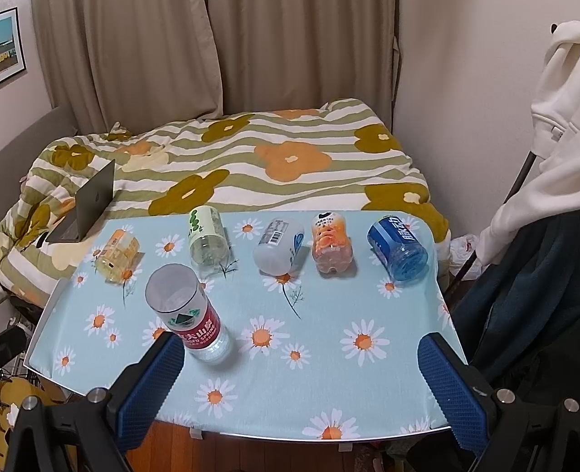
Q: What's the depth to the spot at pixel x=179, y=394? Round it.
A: ~0.30 m
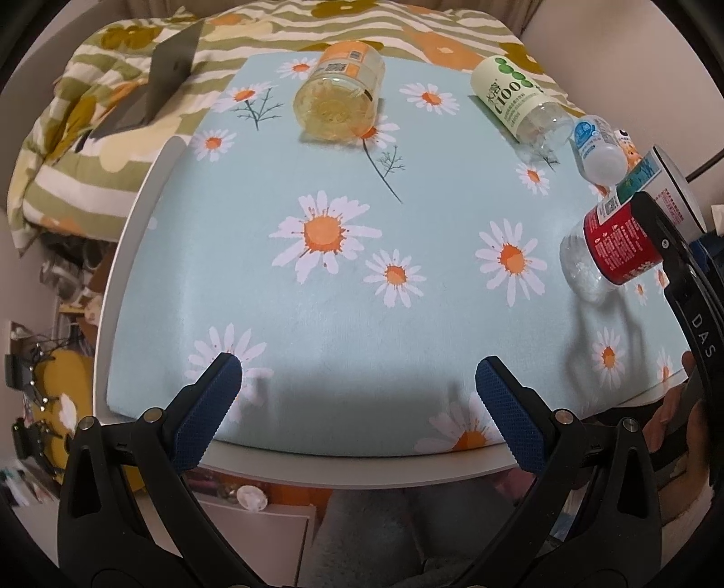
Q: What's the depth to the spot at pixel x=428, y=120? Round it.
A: ~0.22 m
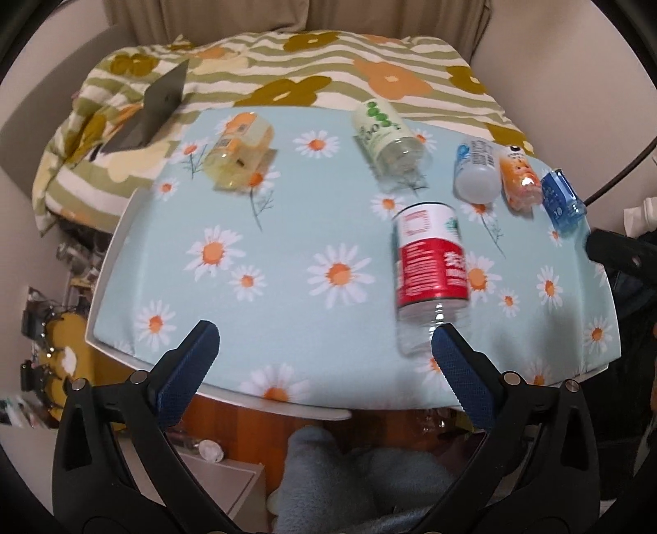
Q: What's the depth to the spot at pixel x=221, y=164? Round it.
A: ~0.24 m
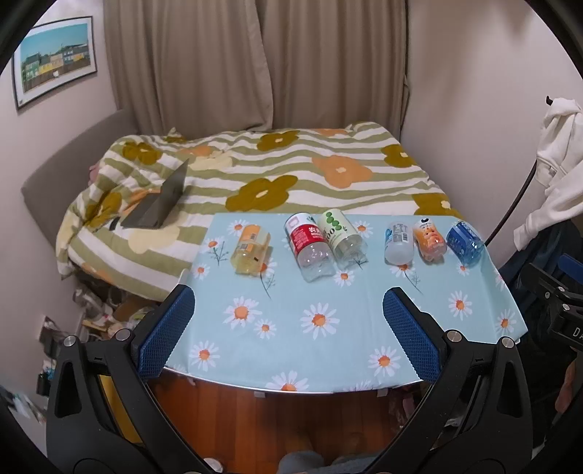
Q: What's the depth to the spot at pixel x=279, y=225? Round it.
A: ~0.52 m
